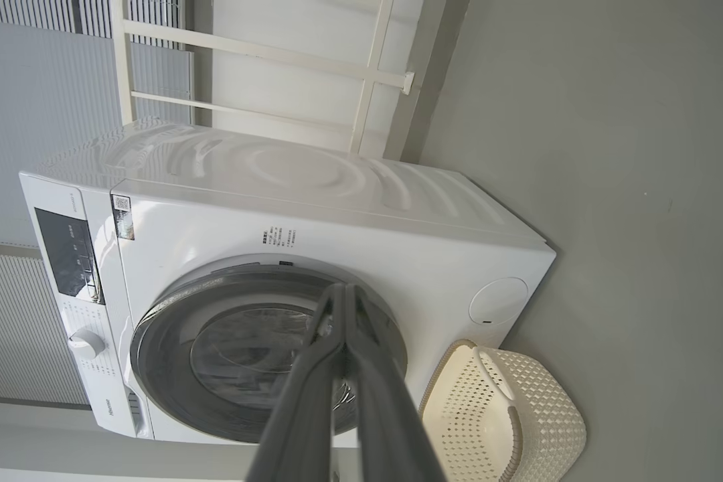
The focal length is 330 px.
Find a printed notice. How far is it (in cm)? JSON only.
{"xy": [279, 236], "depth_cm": 46.3}
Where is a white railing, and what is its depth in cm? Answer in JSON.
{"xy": [124, 27], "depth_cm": 95.6}
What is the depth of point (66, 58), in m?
1.114
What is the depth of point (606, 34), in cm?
49.8
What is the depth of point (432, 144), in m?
1.116
